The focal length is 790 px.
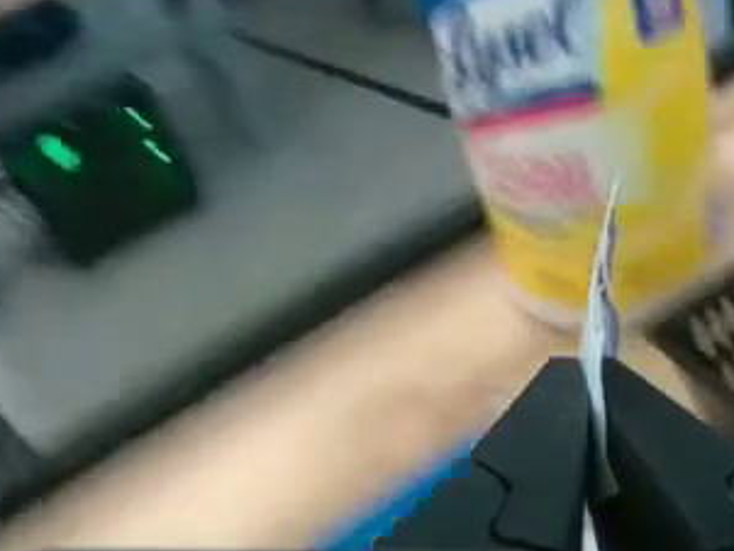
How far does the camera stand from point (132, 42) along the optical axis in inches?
132.03

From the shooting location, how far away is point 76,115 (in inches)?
121.46

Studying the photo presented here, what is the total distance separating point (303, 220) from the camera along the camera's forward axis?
271.4 cm

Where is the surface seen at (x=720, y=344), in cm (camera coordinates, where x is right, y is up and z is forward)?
(13.0, -2.6, 27.3)

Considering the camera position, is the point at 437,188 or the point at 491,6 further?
the point at 437,188

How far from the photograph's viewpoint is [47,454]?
41.4 cm

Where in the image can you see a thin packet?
[601,291]

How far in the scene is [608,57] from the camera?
0.274 metres

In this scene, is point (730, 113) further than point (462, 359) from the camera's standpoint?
Yes

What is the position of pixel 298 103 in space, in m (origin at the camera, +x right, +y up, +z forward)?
(-0.291, 0.774, 3.653)

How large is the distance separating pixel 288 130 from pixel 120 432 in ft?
10.195

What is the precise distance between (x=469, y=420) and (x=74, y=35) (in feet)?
10.703

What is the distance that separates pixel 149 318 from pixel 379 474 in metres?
2.293

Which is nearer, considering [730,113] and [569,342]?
[569,342]

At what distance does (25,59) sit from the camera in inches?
124.31

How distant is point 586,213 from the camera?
311mm

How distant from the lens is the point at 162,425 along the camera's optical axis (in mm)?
417

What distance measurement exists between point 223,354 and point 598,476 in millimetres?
359
